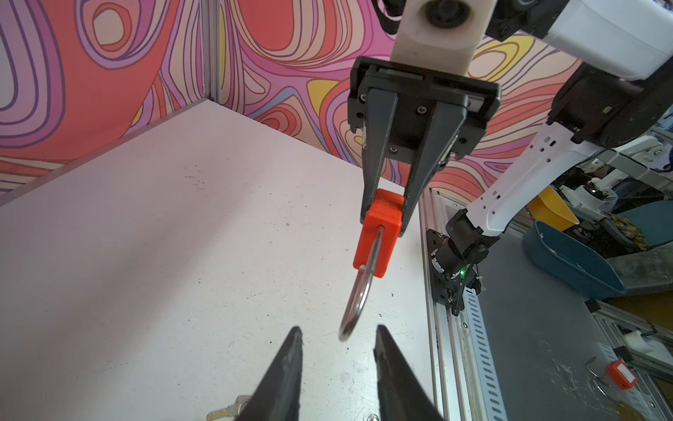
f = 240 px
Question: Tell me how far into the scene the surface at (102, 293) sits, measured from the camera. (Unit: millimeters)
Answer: About 317 millimeters

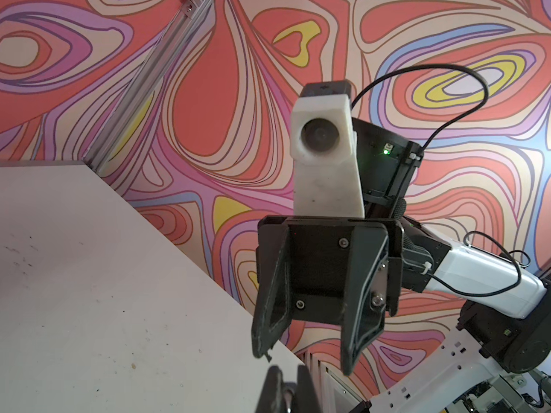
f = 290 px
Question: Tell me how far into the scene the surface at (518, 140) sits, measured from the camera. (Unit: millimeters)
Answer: About 640 millimeters

